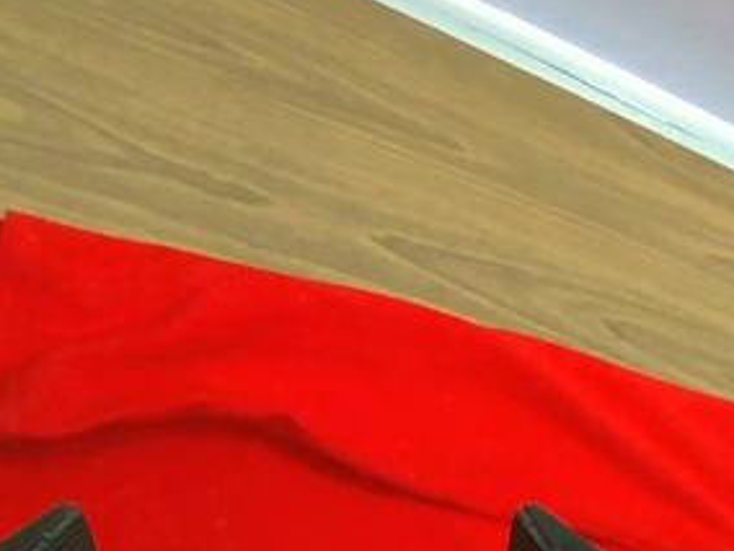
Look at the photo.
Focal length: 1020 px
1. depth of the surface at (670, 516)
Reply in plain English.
17.4 inches.
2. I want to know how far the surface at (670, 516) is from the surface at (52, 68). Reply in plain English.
About 13.0 inches.
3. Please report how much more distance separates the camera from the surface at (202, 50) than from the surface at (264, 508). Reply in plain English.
Approximately 4.2 inches.
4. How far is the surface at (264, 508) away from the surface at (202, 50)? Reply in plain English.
Looks like 8.6 inches.
